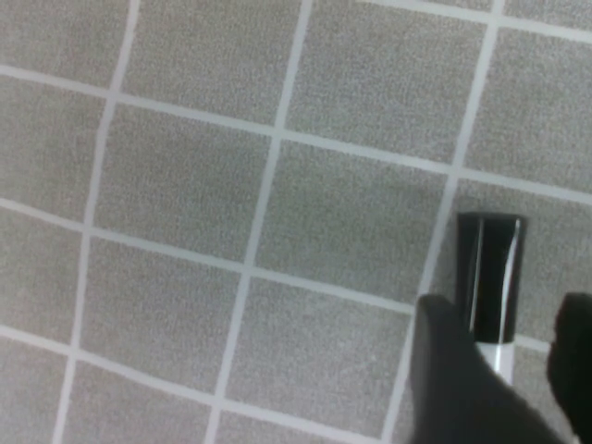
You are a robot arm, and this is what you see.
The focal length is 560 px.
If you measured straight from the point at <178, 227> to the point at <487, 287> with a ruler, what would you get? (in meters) Just about 0.088 m.
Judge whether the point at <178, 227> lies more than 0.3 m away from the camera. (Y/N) N
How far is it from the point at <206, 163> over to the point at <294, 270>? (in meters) Approximately 0.041 m.
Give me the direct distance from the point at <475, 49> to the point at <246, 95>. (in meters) About 0.063 m apart.
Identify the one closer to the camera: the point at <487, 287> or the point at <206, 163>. The closer one is the point at <487, 287>.
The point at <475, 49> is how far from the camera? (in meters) Somewhere near 0.148 m.
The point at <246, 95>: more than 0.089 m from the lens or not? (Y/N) Y
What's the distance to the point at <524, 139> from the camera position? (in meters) Looks like 0.147 m.
